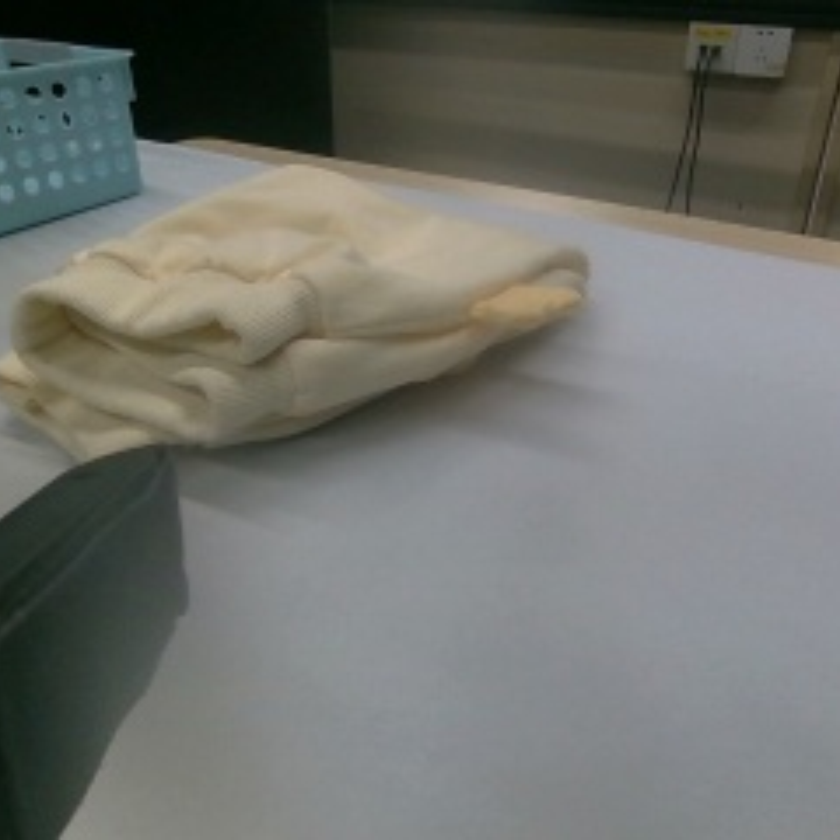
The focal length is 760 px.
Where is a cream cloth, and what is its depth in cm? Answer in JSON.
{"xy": [299, 295], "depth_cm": 22.9}
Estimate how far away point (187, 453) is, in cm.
25.1
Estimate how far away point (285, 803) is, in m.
0.151
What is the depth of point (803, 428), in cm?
26.1
